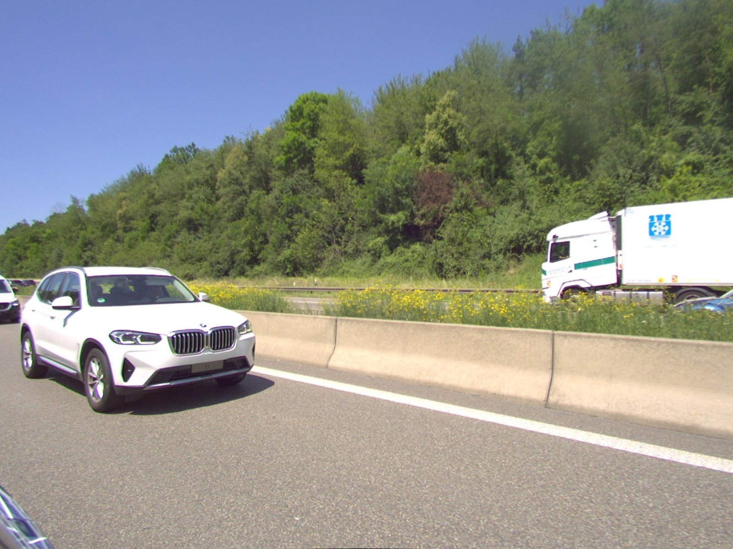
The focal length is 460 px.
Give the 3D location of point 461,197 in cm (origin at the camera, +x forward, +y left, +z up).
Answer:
(3894, -807, 639)

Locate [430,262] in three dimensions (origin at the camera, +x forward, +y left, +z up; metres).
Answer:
(39.33, -5.48, 1.03)

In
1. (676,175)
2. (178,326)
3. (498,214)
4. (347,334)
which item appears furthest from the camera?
(498,214)

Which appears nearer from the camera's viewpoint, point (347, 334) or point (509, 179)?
point (347, 334)

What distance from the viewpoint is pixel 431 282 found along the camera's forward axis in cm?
3229

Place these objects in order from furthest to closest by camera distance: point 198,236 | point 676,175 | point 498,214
point 198,236
point 498,214
point 676,175

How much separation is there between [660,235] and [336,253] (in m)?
34.0

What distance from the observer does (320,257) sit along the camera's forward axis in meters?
47.6

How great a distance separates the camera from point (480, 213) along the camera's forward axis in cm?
3654

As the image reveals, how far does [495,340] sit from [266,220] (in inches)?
1986

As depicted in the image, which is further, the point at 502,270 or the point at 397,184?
the point at 397,184

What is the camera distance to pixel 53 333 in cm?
599

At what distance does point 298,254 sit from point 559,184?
2602cm

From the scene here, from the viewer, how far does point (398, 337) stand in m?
6.64

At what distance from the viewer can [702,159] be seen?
3031 centimetres

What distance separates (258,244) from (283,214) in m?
6.01

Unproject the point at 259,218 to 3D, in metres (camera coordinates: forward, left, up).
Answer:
(59.49, 14.04, 7.09)

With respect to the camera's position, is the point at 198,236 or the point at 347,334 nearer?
the point at 347,334

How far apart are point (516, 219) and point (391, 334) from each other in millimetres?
35045

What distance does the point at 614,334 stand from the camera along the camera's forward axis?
4.99 metres

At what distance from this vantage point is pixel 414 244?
1655 inches

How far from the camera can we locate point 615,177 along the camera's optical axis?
33447mm

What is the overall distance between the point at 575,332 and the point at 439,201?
1396 inches
